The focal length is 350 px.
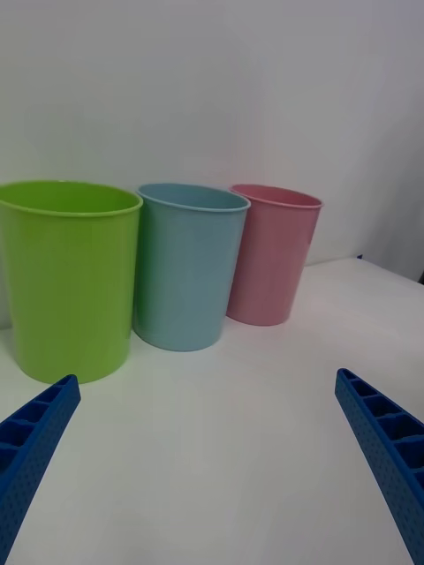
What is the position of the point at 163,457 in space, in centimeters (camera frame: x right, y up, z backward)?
(-4.8, -17.9, -35.6)

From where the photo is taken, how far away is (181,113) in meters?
0.548

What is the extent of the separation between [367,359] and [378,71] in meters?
0.660

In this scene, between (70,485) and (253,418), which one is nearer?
(70,485)

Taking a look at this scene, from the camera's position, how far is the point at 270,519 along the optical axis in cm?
31.3

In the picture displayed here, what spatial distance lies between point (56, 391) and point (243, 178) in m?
0.600

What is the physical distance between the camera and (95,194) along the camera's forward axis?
1.584 ft

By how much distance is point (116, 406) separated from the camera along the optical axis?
409 millimetres

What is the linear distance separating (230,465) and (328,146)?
0.706 meters

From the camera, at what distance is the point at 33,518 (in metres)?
0.287

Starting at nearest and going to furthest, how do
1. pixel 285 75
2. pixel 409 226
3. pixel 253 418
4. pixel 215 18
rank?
1. pixel 253 418
2. pixel 215 18
3. pixel 285 75
4. pixel 409 226

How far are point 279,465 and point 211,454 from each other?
0.073m

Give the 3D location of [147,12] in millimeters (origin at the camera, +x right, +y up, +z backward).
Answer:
(-85, 364, -460)

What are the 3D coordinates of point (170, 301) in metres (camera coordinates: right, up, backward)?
(-0.057, -0.024, -0.491)

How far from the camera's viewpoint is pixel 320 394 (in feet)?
1.559

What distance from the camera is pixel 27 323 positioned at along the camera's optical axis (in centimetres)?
40.0

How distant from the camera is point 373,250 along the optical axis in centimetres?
114.0

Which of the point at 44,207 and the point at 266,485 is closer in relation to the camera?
the point at 266,485

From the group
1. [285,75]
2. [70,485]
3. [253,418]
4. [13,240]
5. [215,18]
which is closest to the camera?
[70,485]

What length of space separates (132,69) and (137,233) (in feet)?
0.782

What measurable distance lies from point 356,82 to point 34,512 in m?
0.920

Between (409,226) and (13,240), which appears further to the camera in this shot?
(409,226)

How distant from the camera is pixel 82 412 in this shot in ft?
1.292
